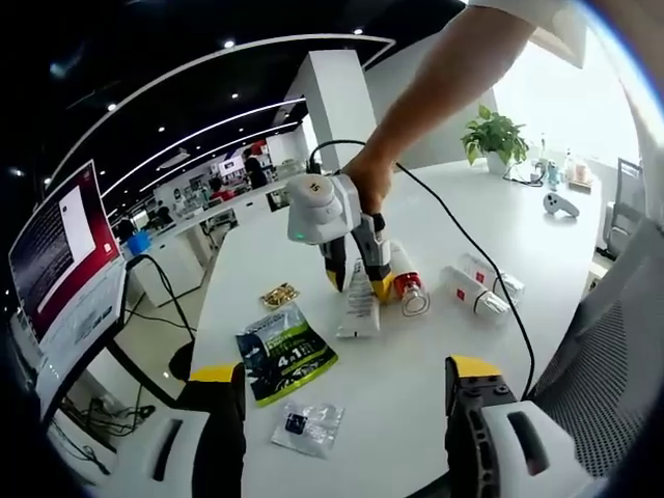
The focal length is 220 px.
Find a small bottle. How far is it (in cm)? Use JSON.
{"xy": [409, 287], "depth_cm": 28.5}
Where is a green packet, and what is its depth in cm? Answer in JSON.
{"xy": [284, 355], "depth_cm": 26.5}
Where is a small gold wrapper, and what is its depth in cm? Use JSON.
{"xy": [284, 293], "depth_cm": 39.7}
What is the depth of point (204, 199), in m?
4.352
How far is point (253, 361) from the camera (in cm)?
26.3
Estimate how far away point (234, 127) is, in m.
4.423
